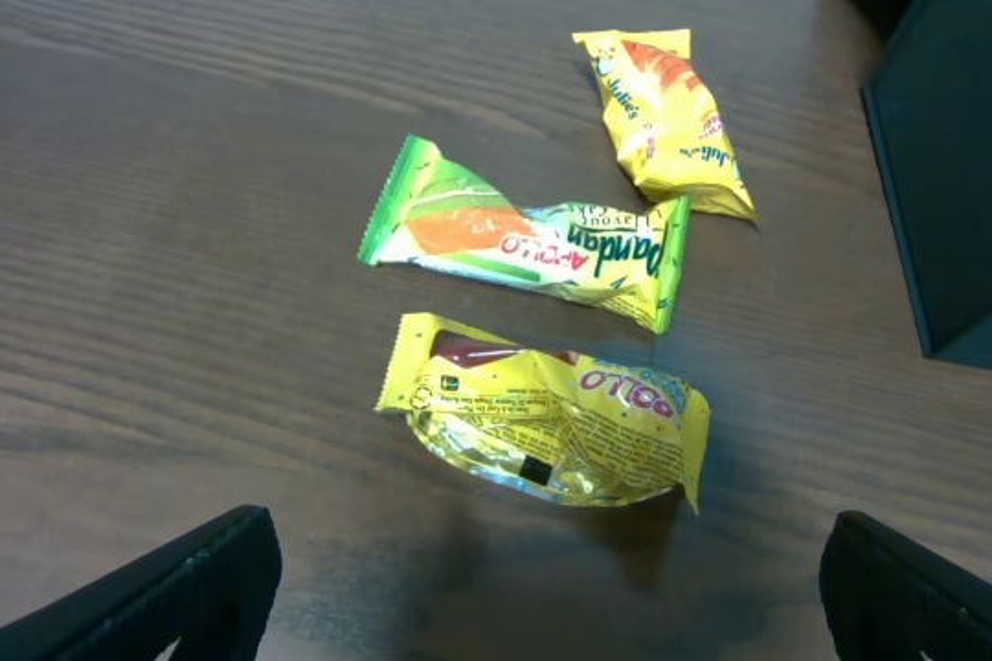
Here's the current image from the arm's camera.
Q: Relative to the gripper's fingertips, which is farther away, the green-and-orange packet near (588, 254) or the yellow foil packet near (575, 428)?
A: the green-and-orange packet
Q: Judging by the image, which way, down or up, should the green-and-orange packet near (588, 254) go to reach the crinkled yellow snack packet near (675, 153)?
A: up
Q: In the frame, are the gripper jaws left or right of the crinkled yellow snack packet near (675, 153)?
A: left
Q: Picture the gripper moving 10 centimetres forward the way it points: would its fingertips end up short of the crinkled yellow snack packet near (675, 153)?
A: yes
